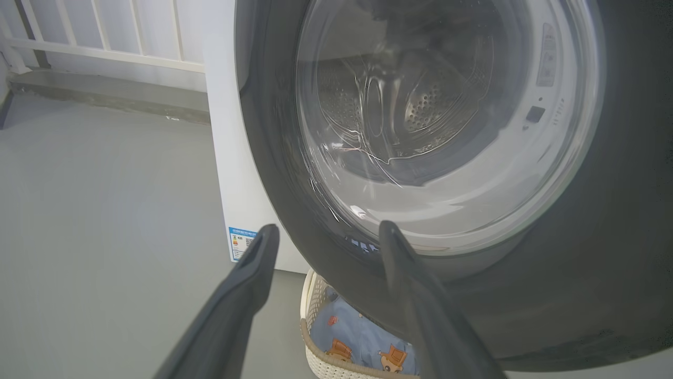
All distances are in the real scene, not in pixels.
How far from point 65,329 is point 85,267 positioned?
0.486ft

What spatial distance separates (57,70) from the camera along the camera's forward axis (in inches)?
48.99

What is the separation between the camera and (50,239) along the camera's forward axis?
1.990 ft

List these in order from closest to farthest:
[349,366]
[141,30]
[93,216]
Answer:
[349,366] → [93,216] → [141,30]

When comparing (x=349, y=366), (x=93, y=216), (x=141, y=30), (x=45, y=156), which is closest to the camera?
(x=349, y=366)

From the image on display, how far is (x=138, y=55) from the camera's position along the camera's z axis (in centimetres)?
113.5

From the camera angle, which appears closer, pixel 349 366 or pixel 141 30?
pixel 349 366

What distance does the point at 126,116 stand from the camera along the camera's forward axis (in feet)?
3.917

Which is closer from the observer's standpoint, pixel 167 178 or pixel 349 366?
pixel 349 366

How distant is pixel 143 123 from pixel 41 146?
35.6 centimetres

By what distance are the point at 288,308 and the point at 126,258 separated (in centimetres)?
40.2

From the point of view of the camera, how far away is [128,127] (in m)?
1.110

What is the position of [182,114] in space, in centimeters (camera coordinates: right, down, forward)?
(-72.7, -33.0, 124.7)

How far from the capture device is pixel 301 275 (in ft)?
2.069

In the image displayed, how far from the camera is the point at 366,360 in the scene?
421mm

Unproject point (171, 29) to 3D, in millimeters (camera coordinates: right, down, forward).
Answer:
(-683, -645, 1076)

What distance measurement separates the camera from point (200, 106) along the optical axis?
1.230 metres

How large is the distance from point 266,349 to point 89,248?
0.496m

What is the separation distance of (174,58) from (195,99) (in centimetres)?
19.7

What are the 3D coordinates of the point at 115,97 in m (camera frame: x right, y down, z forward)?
(-0.996, -0.394, 1.163)

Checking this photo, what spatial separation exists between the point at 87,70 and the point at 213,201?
1147 mm

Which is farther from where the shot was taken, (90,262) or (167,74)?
(167,74)

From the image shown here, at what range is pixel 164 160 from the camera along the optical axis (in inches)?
37.26
